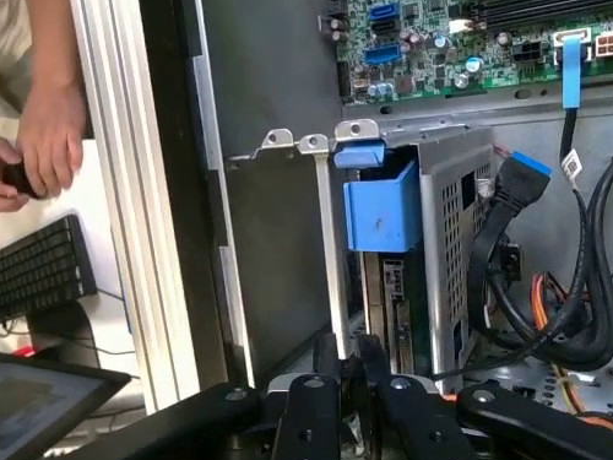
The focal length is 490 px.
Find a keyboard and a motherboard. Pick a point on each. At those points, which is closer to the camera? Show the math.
Keyboard: at (43, 272), depth ~ 73.6 cm
Motherboard: at (449, 6), depth ~ 26.7 cm
Depths: 26.7 < 73.6
Answer: motherboard
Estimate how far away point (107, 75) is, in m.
0.477
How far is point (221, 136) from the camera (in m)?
0.197
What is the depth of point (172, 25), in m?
0.188
